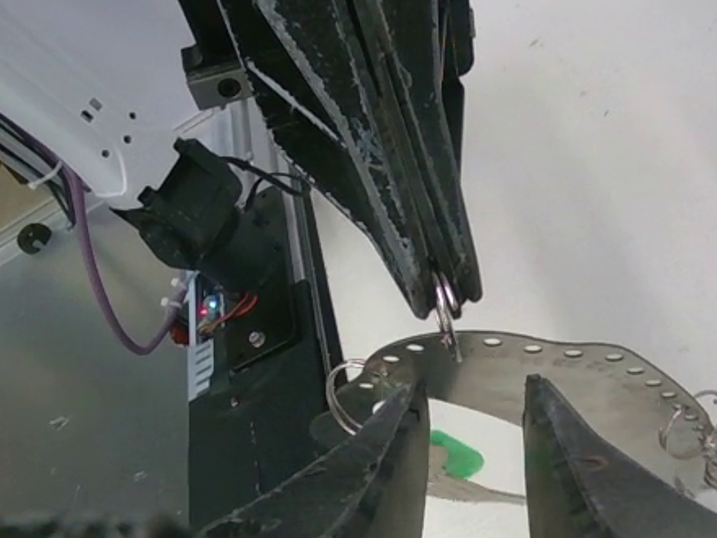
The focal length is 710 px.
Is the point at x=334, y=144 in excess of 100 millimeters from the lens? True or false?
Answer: True.
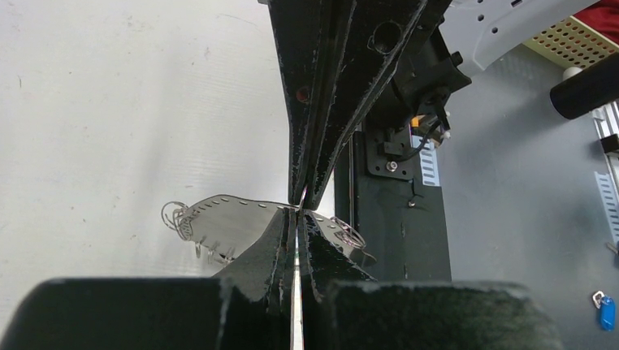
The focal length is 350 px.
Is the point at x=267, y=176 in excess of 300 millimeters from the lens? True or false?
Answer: True.
